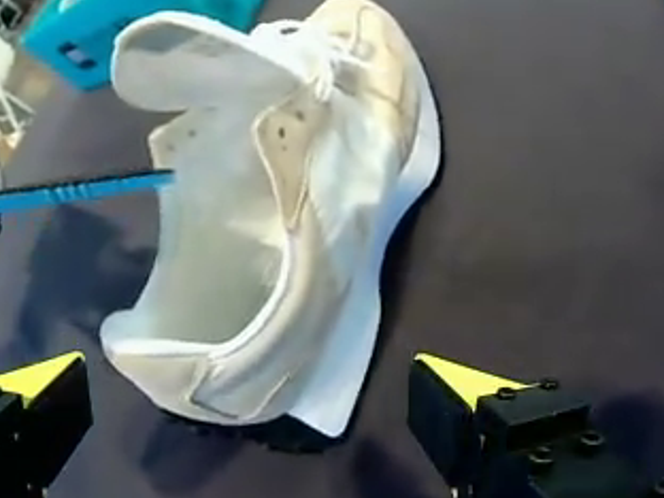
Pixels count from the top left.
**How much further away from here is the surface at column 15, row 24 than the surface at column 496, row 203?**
4.399 metres

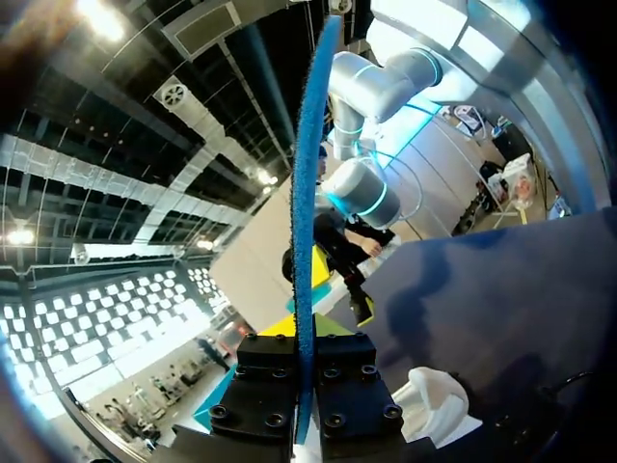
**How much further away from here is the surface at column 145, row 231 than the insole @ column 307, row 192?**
4.529 metres

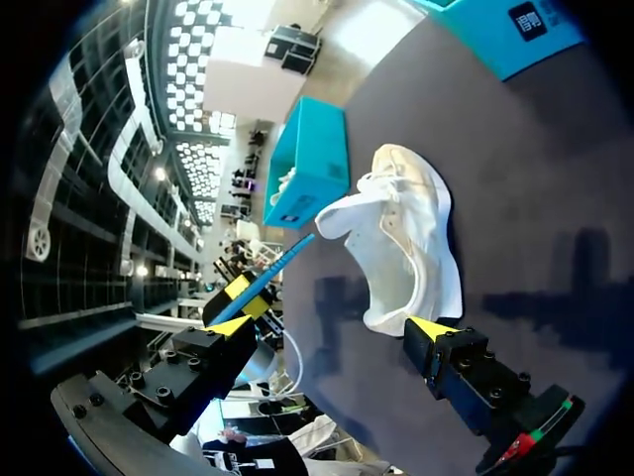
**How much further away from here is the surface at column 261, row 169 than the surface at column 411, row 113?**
5.881 metres

